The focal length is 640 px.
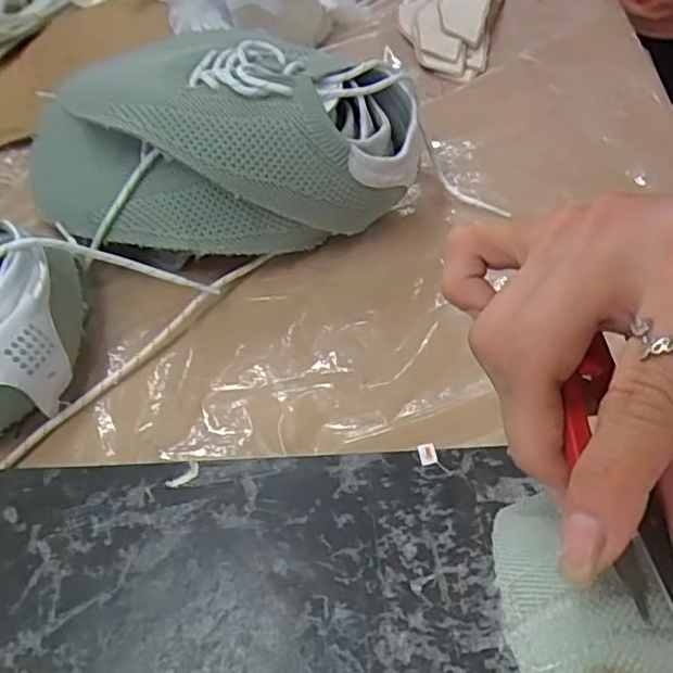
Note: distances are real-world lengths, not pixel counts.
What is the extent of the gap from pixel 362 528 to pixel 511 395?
12.7cm

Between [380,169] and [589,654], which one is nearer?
[589,654]

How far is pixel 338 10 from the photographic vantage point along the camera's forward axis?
675 millimetres

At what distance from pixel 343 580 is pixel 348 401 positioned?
0.103 m

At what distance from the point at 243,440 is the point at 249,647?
0.362 ft

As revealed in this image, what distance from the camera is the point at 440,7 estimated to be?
25.74 inches

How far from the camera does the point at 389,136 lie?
16.18 inches

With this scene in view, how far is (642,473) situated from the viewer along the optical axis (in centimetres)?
14.2

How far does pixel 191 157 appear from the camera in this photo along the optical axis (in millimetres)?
368

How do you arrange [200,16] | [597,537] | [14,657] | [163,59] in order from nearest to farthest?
[597,537], [14,657], [163,59], [200,16]

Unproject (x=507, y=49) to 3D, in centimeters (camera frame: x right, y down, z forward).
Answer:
(15.9, -26.7, 60.0)

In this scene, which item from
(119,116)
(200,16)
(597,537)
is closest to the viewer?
(597,537)

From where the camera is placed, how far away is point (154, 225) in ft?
1.306

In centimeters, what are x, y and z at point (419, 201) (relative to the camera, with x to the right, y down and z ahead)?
(5.8, -9.4, 45.0)

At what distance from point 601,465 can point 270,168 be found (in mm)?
278

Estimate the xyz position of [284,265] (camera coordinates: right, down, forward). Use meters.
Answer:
(-0.034, -0.046, 0.419)

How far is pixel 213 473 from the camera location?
29.2 centimetres

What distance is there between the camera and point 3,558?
27.3cm

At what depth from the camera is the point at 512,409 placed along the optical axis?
165mm

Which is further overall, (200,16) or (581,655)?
(200,16)

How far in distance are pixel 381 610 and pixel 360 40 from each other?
1.858ft

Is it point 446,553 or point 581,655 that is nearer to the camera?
point 581,655

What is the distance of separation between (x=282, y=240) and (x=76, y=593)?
231 millimetres
